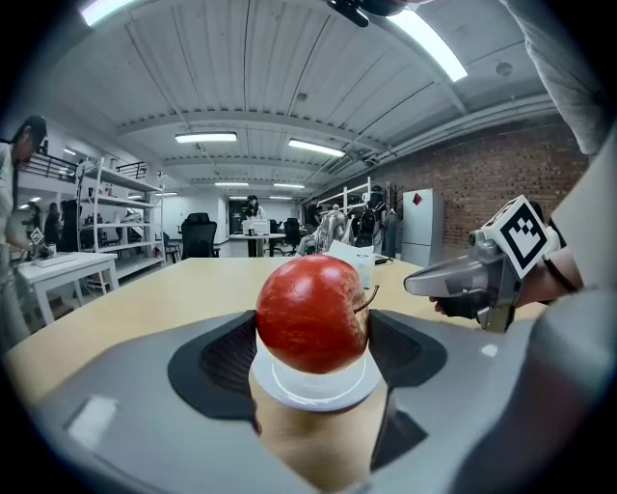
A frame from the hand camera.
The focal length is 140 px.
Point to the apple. x=312, y=313
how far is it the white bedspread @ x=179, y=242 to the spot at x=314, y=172 I don't see any white bedspread in this image.
